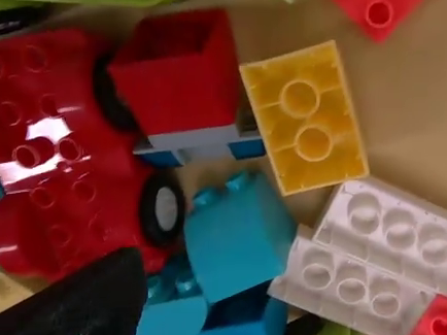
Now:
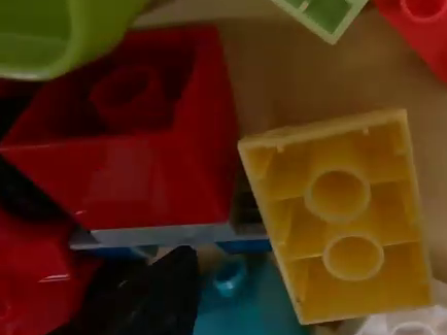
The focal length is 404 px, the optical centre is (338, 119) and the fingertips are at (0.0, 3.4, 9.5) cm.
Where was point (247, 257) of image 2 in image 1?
[248, 166]
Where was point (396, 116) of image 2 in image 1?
[328, 43]
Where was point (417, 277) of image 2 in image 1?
[354, 155]
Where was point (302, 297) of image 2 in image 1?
[283, 174]
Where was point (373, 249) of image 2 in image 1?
[325, 138]
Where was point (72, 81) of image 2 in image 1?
[140, 39]
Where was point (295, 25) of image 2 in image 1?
[271, 3]
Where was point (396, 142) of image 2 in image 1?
[330, 60]
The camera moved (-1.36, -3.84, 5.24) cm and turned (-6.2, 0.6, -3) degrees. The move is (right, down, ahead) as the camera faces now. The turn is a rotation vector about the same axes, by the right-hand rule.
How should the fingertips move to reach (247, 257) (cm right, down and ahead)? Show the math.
Match in image 1: (248, 166)
Lens distortion: small
With the camera's turn undone = (248, 166) rotated by (6.2, -0.6, 3) degrees = (243, 117)
Parallax in y = 117 − 257 = -140 px
Pixels from centre = 117 − 119 = -2 px
Depth = (focal length × move down − pixels from centre × move ahead) ÷ parallax = (404 × (-3.84) − (-2) × 5.24) ÷ (-140) = (-1551.36 − (-10.48)) ÷ (-140) = -1540.88 ÷ (-140) = 11.0 cm
Right of the camera = (x − centre x) × depth ÷ focal length = (247 − 338) × 11.0 ÷ 404 = -2.5 cm
Down from the camera = (y − centre y) × depth ÷ focal length = (257 − 119) × 11.0 ÷ 404 = 3.8 cm
Offset = (right, down, depth) − fingertips = (-2.5, 3.8, 11.0) − (0.0, 3.4, 9.5) = (-2.5, 0.4, 1.5) cm
Would closing now pinch that exact spot? maybe
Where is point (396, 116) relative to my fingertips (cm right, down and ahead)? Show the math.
Match in image 1: (328, 43)
Lens distortion: small
With the camera's turn undone = (328, 43) rotated by (6.2, -0.6, 3) degrees = (329, -4)
Parallax in y = -4 − 116 = -120 px
Pixels from centre = -4 − 119 = -123 px
Depth = (focal length × move down − pixels from centre × move ahead) ÷ parallax = (404 × (-3.84) − (-123) × 5.24) ÷ (-120) = (-1551.36 − (-644.52)) ÷ (-120) = -906.84 ÷ (-120) = 7.6 cm
Right of the camera = (x − centre x) × depth ÷ focal length = (396 − 338) × 7.6 ÷ 404 = 1.1 cm
Down from the camera = (y − centre y) × depth ÷ focal length = (116 − 119) × 7.6 ÷ 404 = -0.1 cm
Offset = (right, down, depth) − fingertips = (1.1, -0.1, 7.6) − (0.0, 3.4, 9.5) = (1.1, -3.5, -1.9) cm
Would closing now pinch that exact spot? no
